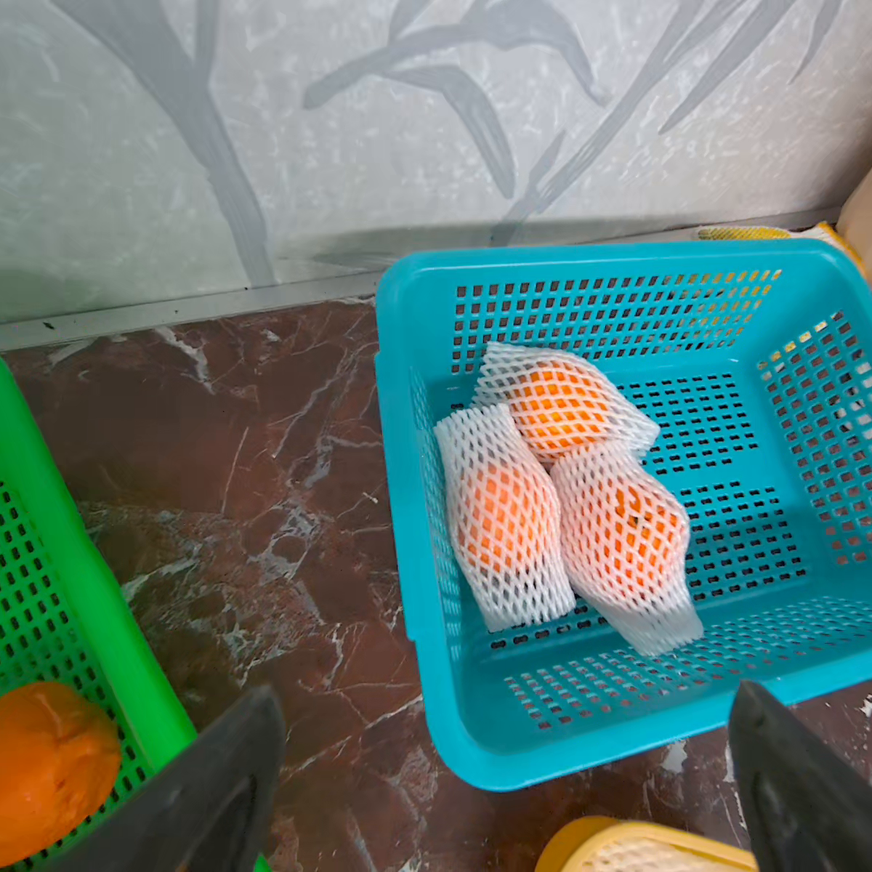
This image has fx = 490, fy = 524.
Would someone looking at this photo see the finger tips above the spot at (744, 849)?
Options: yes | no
yes
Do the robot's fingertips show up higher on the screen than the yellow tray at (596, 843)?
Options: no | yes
yes
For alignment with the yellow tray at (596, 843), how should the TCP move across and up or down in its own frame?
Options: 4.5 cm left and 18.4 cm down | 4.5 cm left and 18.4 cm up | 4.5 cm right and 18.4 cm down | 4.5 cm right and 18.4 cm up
4.5 cm right and 18.4 cm down
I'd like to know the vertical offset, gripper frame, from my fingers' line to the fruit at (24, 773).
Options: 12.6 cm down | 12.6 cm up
12.6 cm down
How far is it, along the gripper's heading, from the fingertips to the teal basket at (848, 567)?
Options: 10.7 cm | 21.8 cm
21.8 cm
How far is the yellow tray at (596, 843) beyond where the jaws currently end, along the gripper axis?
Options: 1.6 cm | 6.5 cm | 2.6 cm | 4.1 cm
6.5 cm
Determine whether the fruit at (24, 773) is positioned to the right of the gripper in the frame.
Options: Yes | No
No
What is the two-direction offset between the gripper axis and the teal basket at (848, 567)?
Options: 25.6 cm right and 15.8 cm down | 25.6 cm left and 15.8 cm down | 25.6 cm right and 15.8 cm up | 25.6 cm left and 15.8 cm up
25.6 cm right and 15.8 cm down
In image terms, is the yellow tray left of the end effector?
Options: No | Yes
No
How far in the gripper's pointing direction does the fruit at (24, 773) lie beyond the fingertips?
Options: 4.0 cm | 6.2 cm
6.2 cm
